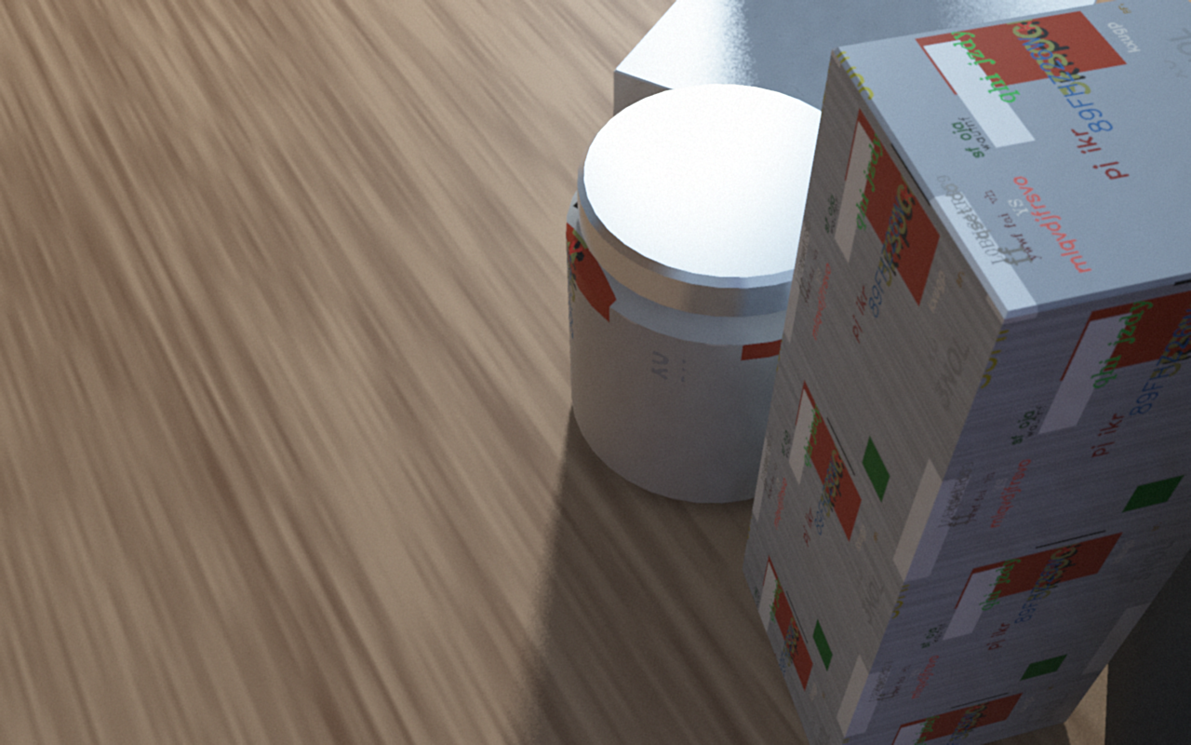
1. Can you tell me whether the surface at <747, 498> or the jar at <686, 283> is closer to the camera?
The jar at <686, 283>.
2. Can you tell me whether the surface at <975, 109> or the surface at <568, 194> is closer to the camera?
The surface at <975, 109>.
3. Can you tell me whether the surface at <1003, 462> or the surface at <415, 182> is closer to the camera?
The surface at <1003, 462>.
